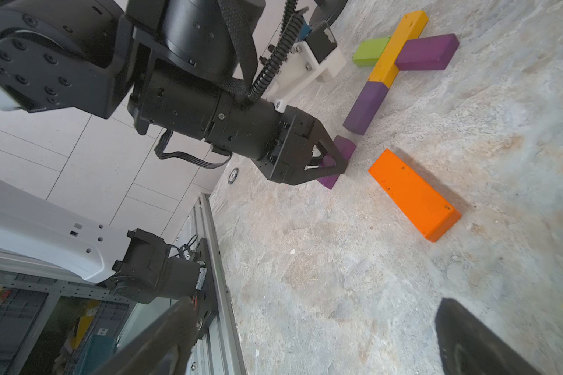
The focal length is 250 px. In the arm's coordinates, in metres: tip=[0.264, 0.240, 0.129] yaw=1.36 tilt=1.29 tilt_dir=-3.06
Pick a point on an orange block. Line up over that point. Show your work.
Orange block: at (433, 214)
Spot straight below the gripper: (448, 344)
Gap right in the image ~ 0.020 m, after correcting for the viewing angle (in raw pixels, the point is left of the landing spot)
Gap up in the image ~ 0.072 m
Image right, in the arm's axes = (cos(yaw), sin(yaw)) = (cos(1.36), sin(1.36)) = (0.209, 0.978)
Image up, in the arm's axes = (-sin(yaw), cos(yaw)) = (-0.978, 0.209)
Move = gap right * image right + gap up * image up = 0.020 * (0.209, 0.978) + 0.072 * (-0.978, 0.209) = (-0.066, 0.035) m
Target = tip + move = (0.264, 0.240) + (-0.066, 0.035) = (0.198, 0.275) m
Length of the move = sqrt((-0.066)**2 + 0.035**2) = 0.075 m
Lined up before moving (within 0.02 m)? 0.075 >= 0.02, so no
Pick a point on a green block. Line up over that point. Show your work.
Green block: at (369, 52)
Spot straight below the gripper: (448, 344)
Gap right in the image ~ 0.008 m, after correcting for the viewing angle (in raw pixels, the point is left of the landing spot)
Gap up in the image ~ 0.314 m
Image right, in the arm's axes = (cos(yaw), sin(yaw)) = (cos(1.36), sin(1.36)) = (0.209, 0.978)
Image up, in the arm's axes = (-sin(yaw), cos(yaw)) = (-0.978, 0.209)
Move = gap right * image right + gap up * image up = 0.008 * (0.209, 0.978) + 0.314 * (-0.978, 0.209) = (-0.305, 0.073) m
Target = tip + move = (0.264, 0.240) + (-0.305, 0.073) = (-0.041, 0.313) m
Length of the move = sqrt((-0.305)**2 + 0.073**2) = 0.314 m
Lined up before moving (within 0.02 m)? 0.314 >= 0.02, so no
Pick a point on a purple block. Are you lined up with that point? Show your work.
Purple block: at (425, 53)
Spot straight below the gripper: (448, 344)
Gap right in the image ~ 0.065 m, after correcting for the viewing angle (in raw pixels, the point is left of the landing spot)
Gap up in the image ~ 0.230 m
Image right, in the arm's axes = (cos(yaw), sin(yaw)) = (cos(1.36), sin(1.36)) = (0.209, 0.978)
Image up, in the arm's axes = (-sin(yaw), cos(yaw)) = (-0.978, 0.209)
Move = gap right * image right + gap up * image up = 0.065 * (0.209, 0.978) + 0.230 * (-0.978, 0.209) = (-0.211, 0.112) m
Target = tip + move = (0.264, 0.240) + (-0.211, 0.112) = (0.053, 0.352) m
Length of the move = sqrt((-0.211)**2 + 0.112**2) = 0.239 m
Lined up (within 0.02 m)? 0.239 >= 0.02, so no
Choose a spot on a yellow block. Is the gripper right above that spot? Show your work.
Yellow block: at (413, 23)
Spot straight below the gripper: (448, 344)
Gap right in the image ~ 0.069 m, after correcting for the viewing angle (in raw pixels, the point is left of the landing spot)
Gap up in the image ~ 0.292 m
Image right, in the arm's axes = (cos(yaw), sin(yaw)) = (cos(1.36), sin(1.36)) = (0.209, 0.978)
Image up, in the arm's axes = (-sin(yaw), cos(yaw)) = (-0.978, 0.209)
Move = gap right * image right + gap up * image up = 0.069 * (0.209, 0.978) + 0.292 * (-0.978, 0.209) = (-0.271, 0.129) m
Target = tip + move = (0.264, 0.240) + (-0.271, 0.129) = (-0.007, 0.369) m
Length of the move = sqrt((-0.271)**2 + 0.129**2) = 0.300 m
Lined up (within 0.02 m)? 0.300 >= 0.02, so no
